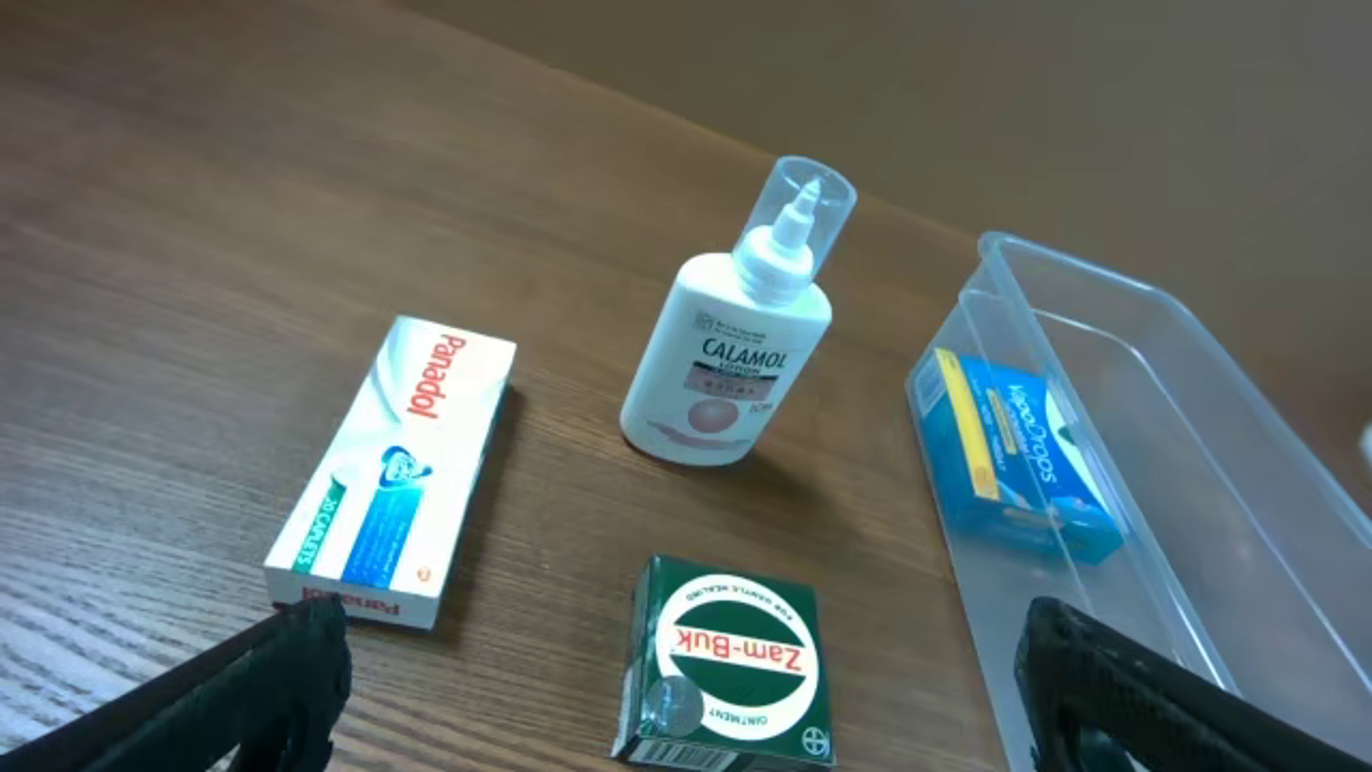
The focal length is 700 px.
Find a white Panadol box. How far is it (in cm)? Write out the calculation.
Position in the image: (365, 545)
Endpoints: (327, 453), (469, 495)
Apparent size = √((469 − 327)² + (495 − 453)²) = 148 px
True size ≈ 4.9 cm
Distance from the camera = focal length × true size ÷ apparent size = 700 × 4.9 ÷ 148 = 23.2 cm
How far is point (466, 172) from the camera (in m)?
0.420
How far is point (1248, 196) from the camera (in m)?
0.545
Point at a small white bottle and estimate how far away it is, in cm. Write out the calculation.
Position in the image: (744, 318)
Endpoints: (675, 279), (813, 348)
Apparent size = √((813 − 675)² + (348 − 279)²) = 154 px
True size ≈ 6.0 cm
Distance from the camera = focal length × true size ÷ apparent size = 700 × 6.0 ÷ 154 = 27.3 cm
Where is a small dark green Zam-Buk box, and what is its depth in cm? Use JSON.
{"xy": [725, 676], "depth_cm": 22.0}
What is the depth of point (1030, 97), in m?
0.529
